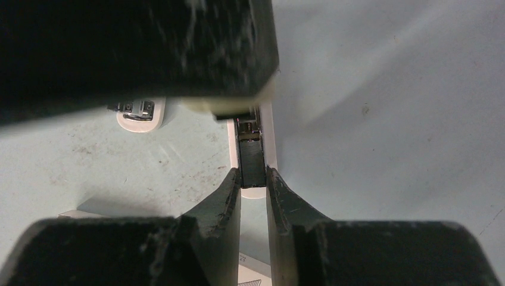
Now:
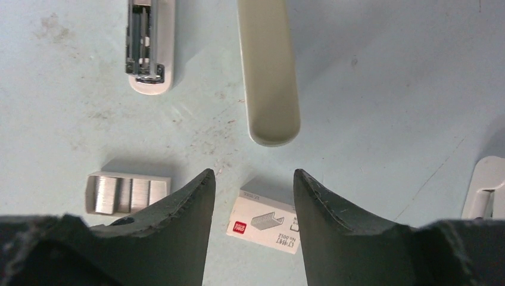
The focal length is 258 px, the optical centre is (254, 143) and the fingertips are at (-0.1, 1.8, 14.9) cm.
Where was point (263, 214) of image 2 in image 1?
[247, 281]
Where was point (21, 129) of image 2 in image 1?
[3, 158]
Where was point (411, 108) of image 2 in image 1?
[434, 166]
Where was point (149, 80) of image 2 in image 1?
[137, 117]
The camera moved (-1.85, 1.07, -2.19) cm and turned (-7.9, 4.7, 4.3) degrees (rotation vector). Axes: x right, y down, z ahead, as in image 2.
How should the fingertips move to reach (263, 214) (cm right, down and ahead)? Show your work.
In image 1: (247, 281)
Lens distortion: small
Corrected for the turn = (247, 281) rotated by (7.9, -4.7, -4.3) degrees = (235, 239)
Disparity in x = 235 - 263 = -28 px
Pixels from centre = 235 - 254 = -19 px
Depth = (focal length * move right - pixels from centre * move ahead) / disparity = (258 * (-1.85) - (-19) * (-2.19)) / (-28) = (-477.3 - 41.61) / (-28) = -518.91 / (-28) = 18.5 cm
Right of the camera = (x - centre x) * depth / focal length = (263 - 254) * 18.5 / 258 = 0.6 cm
Down from the camera = (y - centre y) * depth / focal length = (214 - 143) * 18.5 / 258 = 5.1 cm
Offset = (right, down, depth) - fingertips = (0.6, 5.1, 18.5) - (-0.1, 1.8, 14.9) = (0.7, 3.3, 3.6) cm
Is that point where the fingertips would close? no
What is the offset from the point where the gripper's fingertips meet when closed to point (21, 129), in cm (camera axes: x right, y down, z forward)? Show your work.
In image 1: (3, 158)
Lens distortion: small
Corrected for the turn = (3, 158) rotated by (7.9, -4.7, -4.3) degrees = (-40, 143)
Disparity in x = -40 - 21 = -61 px
Pixels from centre = -40 - 254 = -294 px
Depth = (focal length * move right - pixels from centre * move ahead) / disparity = (258 * (-1.85) - (-294) * (-2.19)) / (-61) = (-477.3 - 643.86) / (-61) = -1121.16 / (-61) = 18.4 cm
Right of the camera: about -17.0 cm
Down from the camera: about -1.0 cm
Offset = (right, down, depth) - fingertips = (-17.0, -1.0, 18.4) - (-0.1, 1.8, 14.9) = (-16.9, -2.8, 3.5) cm
Is that point where the fingertips would close? no
